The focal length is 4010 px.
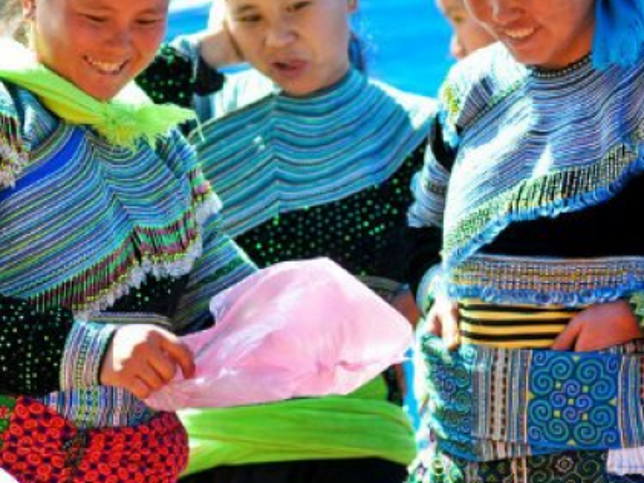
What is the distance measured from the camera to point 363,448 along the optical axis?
7152mm

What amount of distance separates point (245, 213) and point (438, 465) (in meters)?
1.49

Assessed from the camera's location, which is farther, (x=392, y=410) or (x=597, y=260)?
(x=392, y=410)

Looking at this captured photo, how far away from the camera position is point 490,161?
605 centimetres

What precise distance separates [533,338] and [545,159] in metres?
0.26

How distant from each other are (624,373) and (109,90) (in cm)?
89

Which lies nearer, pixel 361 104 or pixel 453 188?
pixel 453 188

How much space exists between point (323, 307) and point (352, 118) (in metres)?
1.73

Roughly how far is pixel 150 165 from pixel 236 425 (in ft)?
3.67

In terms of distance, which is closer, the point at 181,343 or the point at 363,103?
the point at 181,343

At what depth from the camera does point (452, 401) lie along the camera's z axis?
595 cm

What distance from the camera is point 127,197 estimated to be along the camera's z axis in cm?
597

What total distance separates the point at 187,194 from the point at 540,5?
0.75 m

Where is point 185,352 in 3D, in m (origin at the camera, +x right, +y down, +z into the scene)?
(-0.18, 0.15, 5.43)

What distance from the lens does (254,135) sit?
7.55 m

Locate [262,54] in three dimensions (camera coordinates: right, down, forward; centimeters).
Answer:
(-11, -35, 758)

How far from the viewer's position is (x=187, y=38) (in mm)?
7942

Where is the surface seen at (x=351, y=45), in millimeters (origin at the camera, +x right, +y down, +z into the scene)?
(58, -390, 7980)

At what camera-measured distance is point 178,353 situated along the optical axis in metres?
5.40

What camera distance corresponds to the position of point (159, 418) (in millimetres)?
5989

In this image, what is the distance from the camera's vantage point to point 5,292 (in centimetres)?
576
